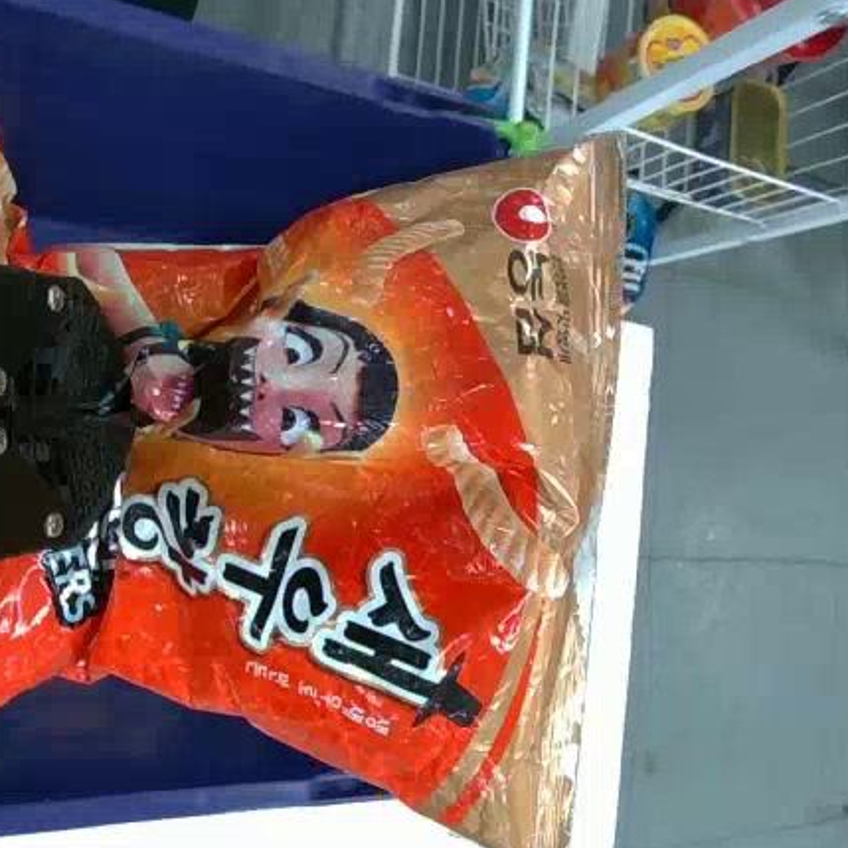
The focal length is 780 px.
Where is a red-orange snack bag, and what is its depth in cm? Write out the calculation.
Position in the image: (364, 485)
Opposite edges: (122, 545), (598, 501)
Apparent span = sqrt((598 - 122)**2 + (545 - 501)**2) = 478 px
Real span ~ 11.2 cm
Depth = focal length * real span / apparent span = 780 * 11.2 / 478 = 18.3 cm
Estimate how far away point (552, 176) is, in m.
0.175
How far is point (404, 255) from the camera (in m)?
0.168
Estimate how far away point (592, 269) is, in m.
0.173
